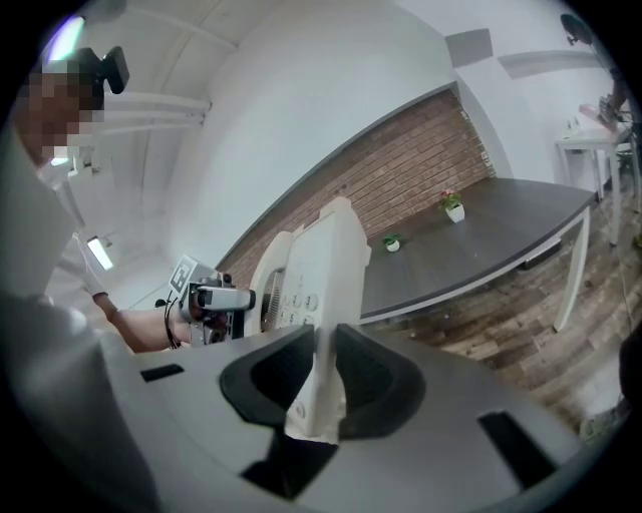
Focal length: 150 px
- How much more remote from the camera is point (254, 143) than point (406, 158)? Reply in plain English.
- About 16.0 centimetres.
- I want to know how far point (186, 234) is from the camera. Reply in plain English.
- Close to 199.6 centimetres.
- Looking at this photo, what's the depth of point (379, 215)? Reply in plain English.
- I'd say 109.1 centimetres.
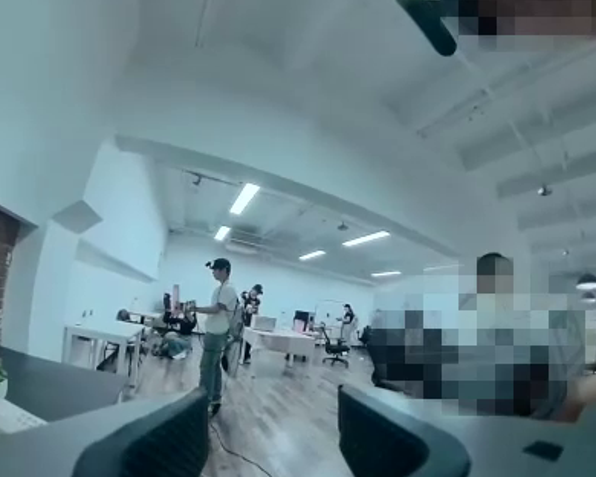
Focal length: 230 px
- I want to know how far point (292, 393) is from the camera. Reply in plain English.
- Close to 281.3 centimetres.
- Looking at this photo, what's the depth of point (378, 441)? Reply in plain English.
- I'd say 5.8 centimetres.
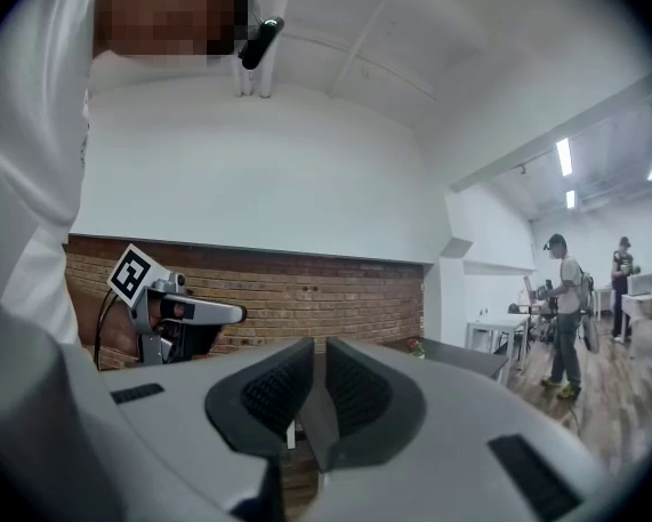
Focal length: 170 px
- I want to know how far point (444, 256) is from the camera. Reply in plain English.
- Close to 140.1 centimetres.
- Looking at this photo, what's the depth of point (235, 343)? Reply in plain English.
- I'd say 95.1 centimetres.
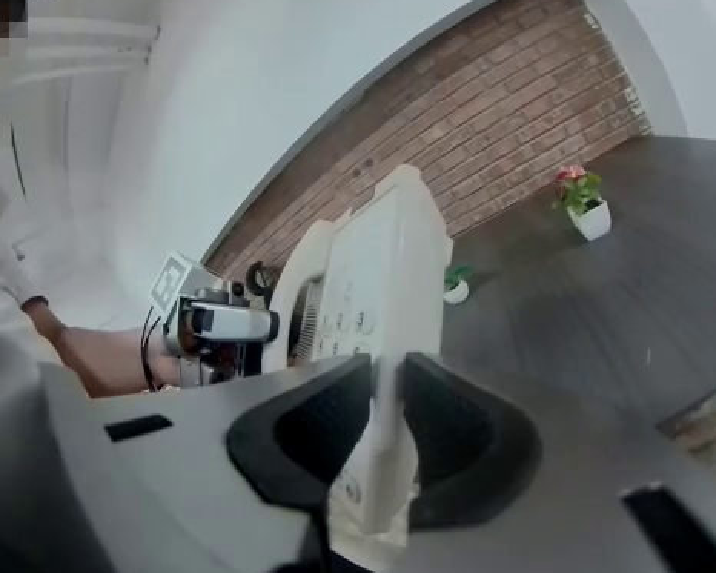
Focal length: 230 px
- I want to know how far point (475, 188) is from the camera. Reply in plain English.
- Close to 73.3 centimetres.
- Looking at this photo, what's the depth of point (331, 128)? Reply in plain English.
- I'd say 81.2 centimetres.
